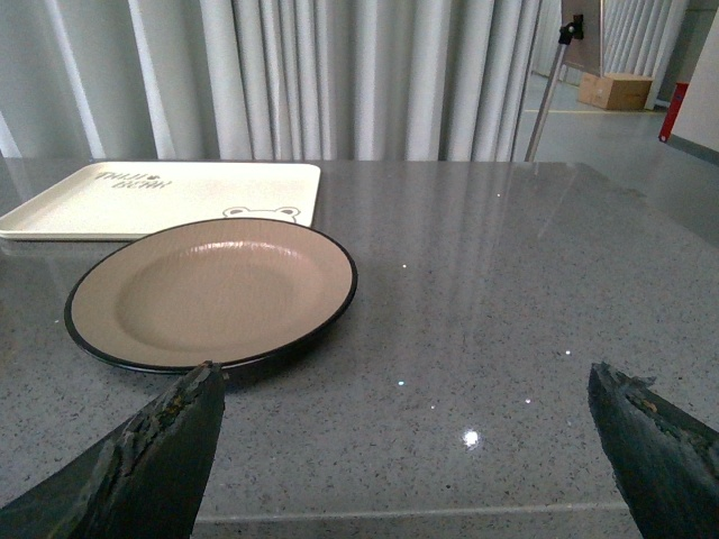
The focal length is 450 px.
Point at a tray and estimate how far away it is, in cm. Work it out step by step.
Location: (110, 201)
Opposite edges: (29, 201), (315, 201)
Span in the image = 315 - 29 = 286 px
Physical span ≈ 38.5 cm
Distance = focal length × physical span / span in the image = 450 × 38.5 / 286 = 60.6 cm
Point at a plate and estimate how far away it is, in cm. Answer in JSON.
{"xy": [230, 292], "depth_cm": 40.5}
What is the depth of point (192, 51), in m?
0.738
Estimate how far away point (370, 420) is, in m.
0.300
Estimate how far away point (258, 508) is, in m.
0.246
